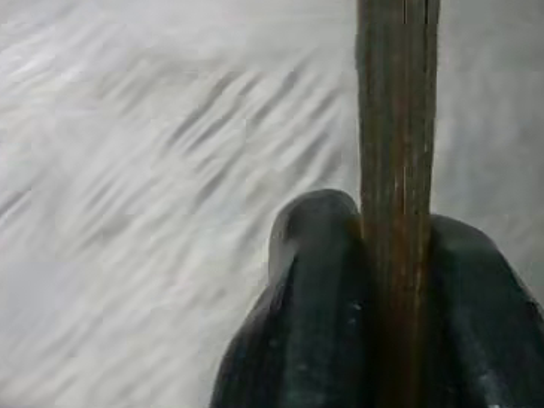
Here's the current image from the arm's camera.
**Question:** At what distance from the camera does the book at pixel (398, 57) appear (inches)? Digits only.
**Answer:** 2.9

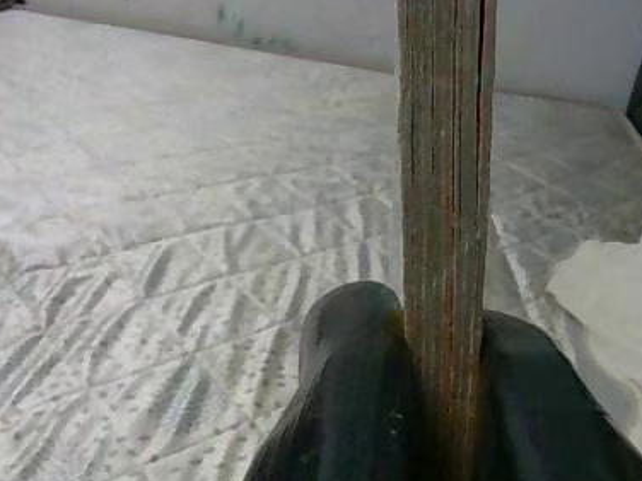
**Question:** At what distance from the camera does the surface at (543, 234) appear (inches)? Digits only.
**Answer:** 35.5

